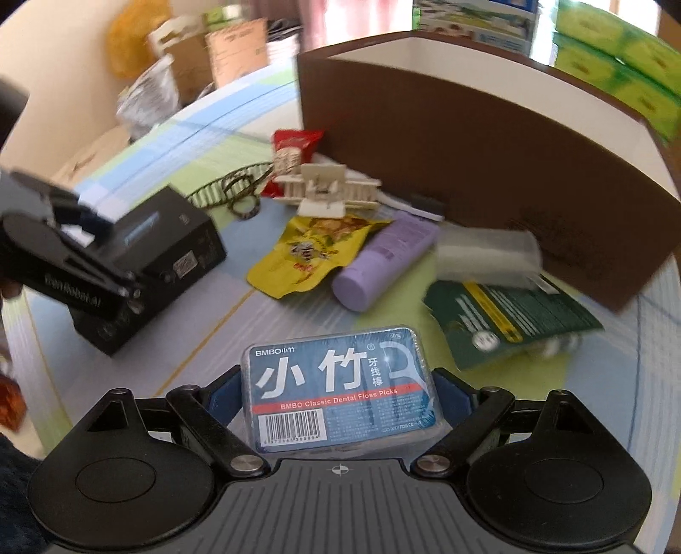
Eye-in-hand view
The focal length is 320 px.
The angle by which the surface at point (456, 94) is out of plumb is 1 degree.
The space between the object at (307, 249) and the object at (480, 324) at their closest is 51 mm.
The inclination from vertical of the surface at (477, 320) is 65 degrees.
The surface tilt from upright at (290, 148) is 68 degrees.
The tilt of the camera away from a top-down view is 38 degrees.
